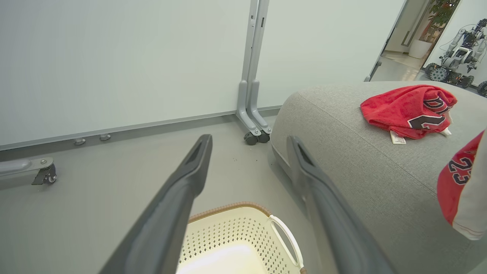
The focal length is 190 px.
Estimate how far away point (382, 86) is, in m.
0.64
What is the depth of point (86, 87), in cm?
58.9
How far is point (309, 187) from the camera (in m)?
0.07
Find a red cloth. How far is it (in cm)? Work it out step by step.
Location: (405, 110)
Edges: (403, 87), (420, 138)
Size in pixels = √((420 − 403)² + (138 − 87)²) = 54 px
Real size ≈ 11.5 cm
Distance from the camera = focal length × real size ÷ size in pixels = 190 × 11.5 ÷ 54 = 40.5 cm
